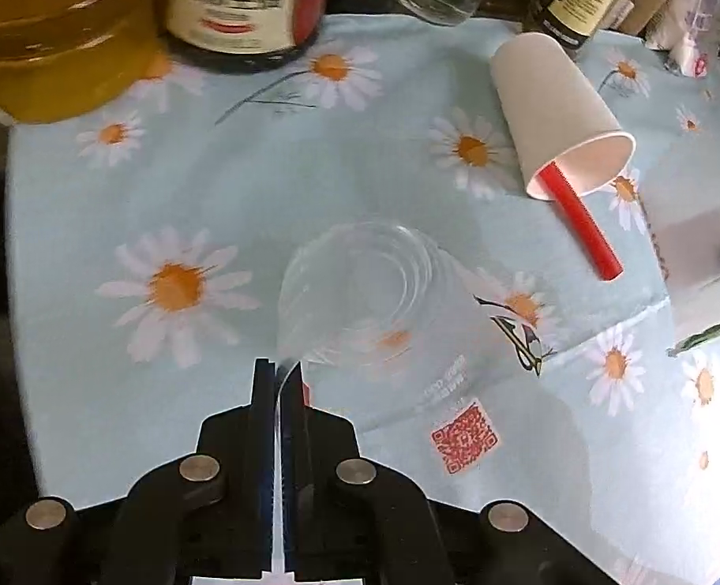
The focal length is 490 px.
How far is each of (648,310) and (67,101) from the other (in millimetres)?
364

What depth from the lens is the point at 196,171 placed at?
222mm

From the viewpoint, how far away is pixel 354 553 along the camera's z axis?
7.0 centimetres

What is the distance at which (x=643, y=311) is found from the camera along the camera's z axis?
0.919ft

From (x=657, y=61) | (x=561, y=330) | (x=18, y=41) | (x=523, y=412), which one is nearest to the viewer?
(x=18, y=41)

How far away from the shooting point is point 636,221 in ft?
1.00

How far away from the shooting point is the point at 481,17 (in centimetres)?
33.0

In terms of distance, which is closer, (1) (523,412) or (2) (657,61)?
(1) (523,412)

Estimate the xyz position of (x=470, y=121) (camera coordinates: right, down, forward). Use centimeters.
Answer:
(7.1, -10.3, 28.4)

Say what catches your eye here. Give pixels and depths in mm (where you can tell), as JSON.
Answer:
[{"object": "red straw", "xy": [583, 218], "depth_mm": 274}, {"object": "daisy-print worktop", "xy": [199, 166], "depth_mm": 223}, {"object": "white paper cup", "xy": [555, 121], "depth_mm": 237}, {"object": "clear plastic bag", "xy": [380, 310]}]

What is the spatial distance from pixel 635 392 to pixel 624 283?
69 mm

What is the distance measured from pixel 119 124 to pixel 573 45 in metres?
0.32

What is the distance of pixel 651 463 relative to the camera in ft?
0.81

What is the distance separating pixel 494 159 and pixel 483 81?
0.07 metres

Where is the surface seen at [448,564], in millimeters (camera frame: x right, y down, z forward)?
(14, 39, 61)

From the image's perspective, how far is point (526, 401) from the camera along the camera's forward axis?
0.770ft

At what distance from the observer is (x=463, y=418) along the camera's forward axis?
0.22 m

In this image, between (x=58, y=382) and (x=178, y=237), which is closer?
(x=58, y=382)
